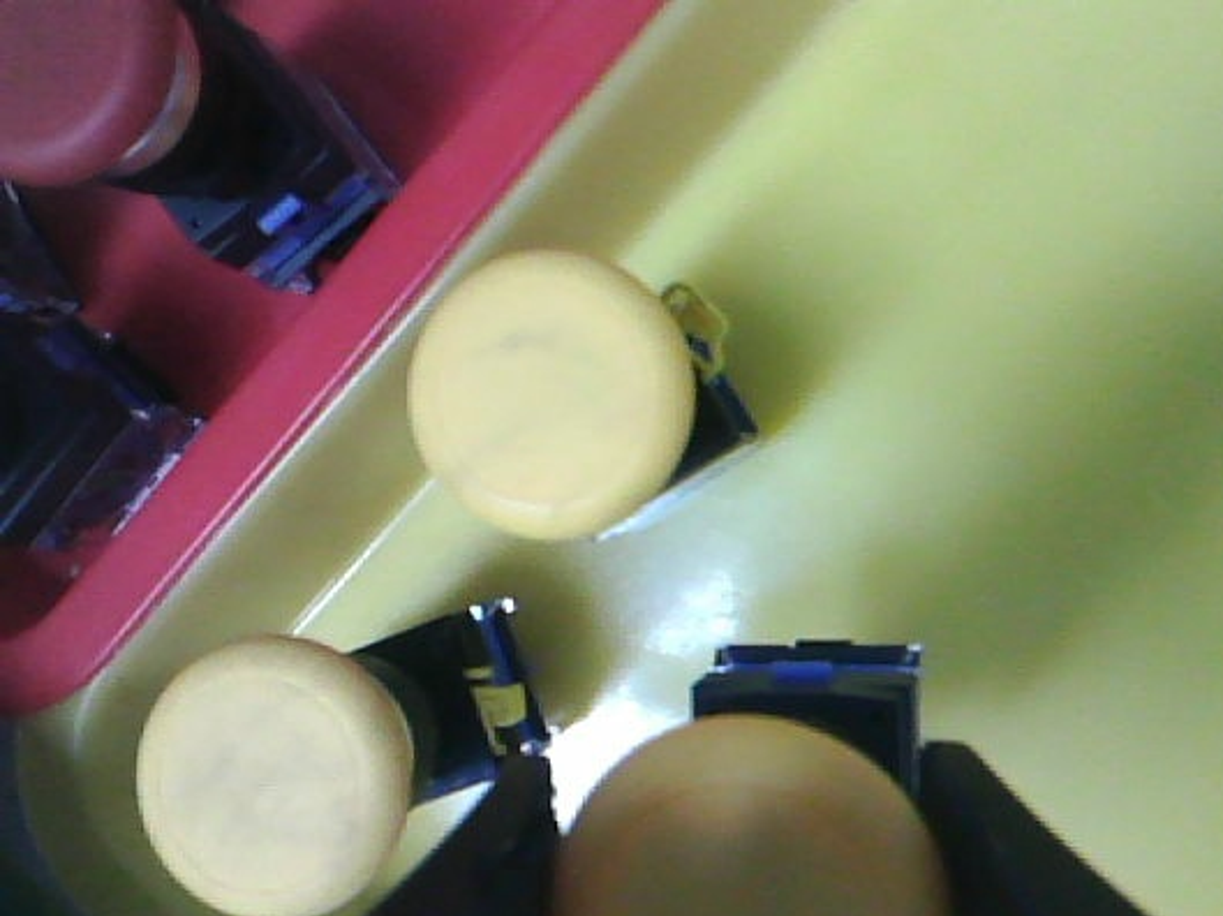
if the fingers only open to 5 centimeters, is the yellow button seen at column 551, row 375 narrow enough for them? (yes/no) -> Yes
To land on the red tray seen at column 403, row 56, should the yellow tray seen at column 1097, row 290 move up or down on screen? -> Up
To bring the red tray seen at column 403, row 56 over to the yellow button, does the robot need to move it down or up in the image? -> Down
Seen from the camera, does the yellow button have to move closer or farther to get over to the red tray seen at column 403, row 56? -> Farther
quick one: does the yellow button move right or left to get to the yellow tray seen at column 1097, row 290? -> Right
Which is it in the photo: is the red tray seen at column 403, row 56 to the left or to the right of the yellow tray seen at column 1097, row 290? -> Left
